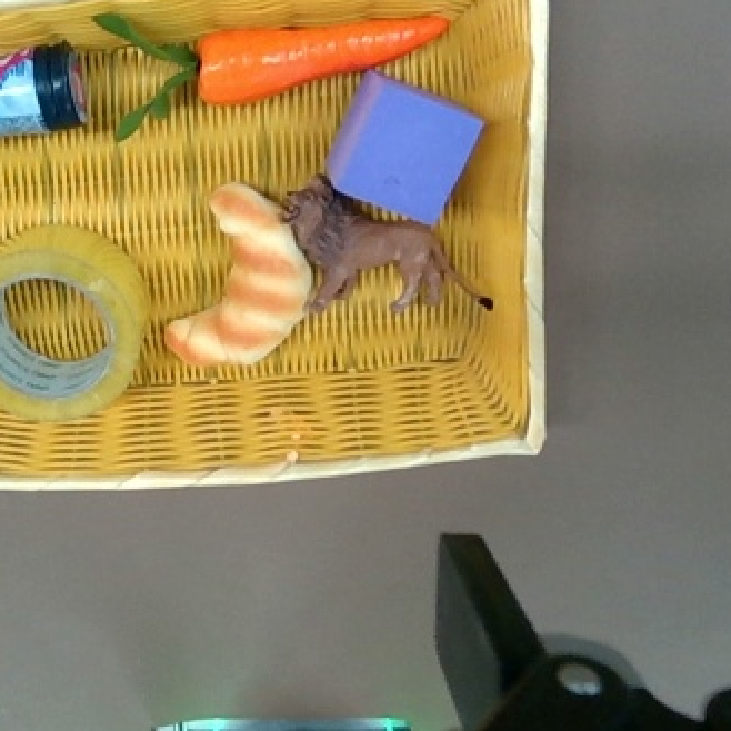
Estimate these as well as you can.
Along where the gripper points, the separation between its tips and the basket at (201, 476) is 337 millimetres.
